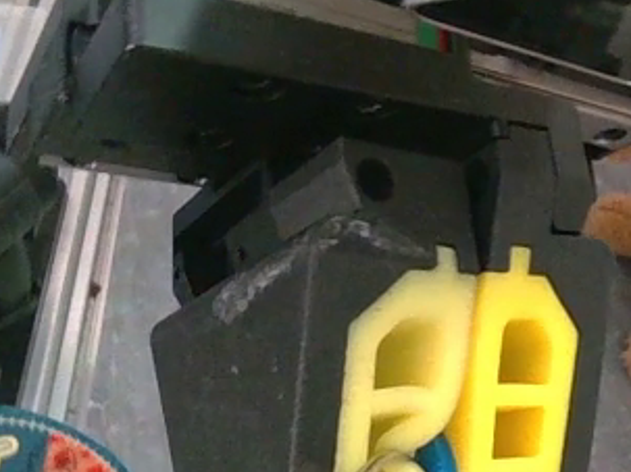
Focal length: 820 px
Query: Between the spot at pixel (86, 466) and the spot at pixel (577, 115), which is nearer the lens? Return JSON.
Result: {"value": "spot at pixel (577, 115)"}
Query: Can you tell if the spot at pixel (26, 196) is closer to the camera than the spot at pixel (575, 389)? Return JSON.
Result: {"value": false}
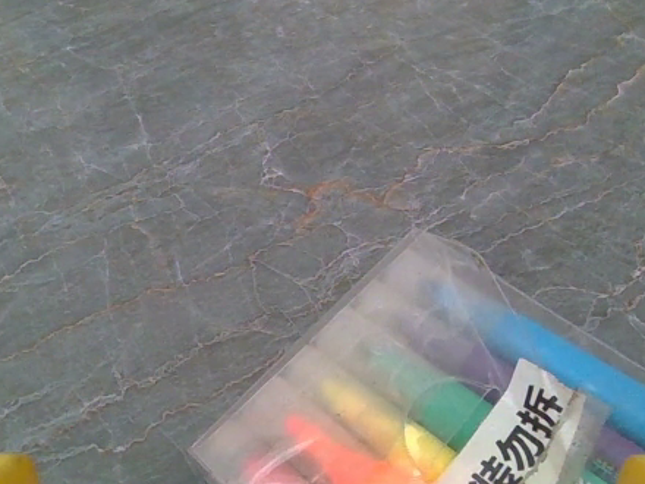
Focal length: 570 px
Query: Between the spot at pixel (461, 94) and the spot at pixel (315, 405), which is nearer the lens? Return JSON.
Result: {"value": "spot at pixel (315, 405)"}
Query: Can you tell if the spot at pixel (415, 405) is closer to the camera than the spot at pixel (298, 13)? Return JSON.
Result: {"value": true}
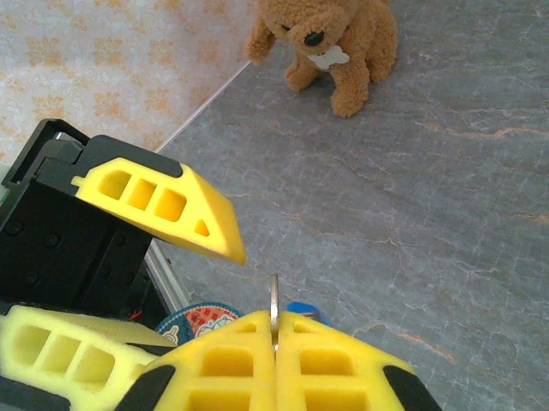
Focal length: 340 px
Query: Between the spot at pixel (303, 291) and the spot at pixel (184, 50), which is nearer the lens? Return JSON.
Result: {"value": "spot at pixel (303, 291)"}
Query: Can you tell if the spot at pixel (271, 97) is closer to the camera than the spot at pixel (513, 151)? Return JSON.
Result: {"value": false}
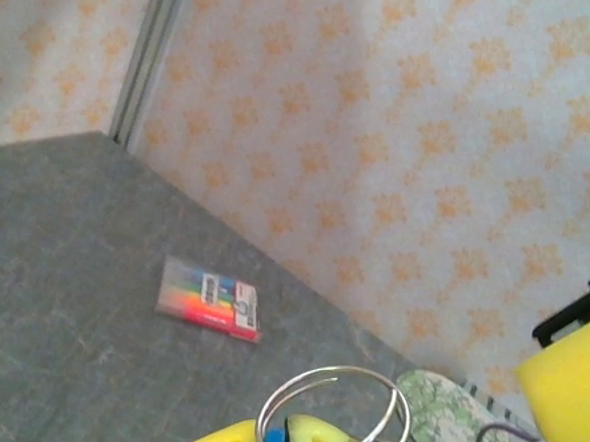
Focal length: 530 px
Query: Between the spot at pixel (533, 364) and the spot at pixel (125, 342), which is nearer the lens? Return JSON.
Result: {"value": "spot at pixel (533, 364)"}
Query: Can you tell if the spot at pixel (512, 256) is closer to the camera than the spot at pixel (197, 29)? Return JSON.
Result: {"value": true}
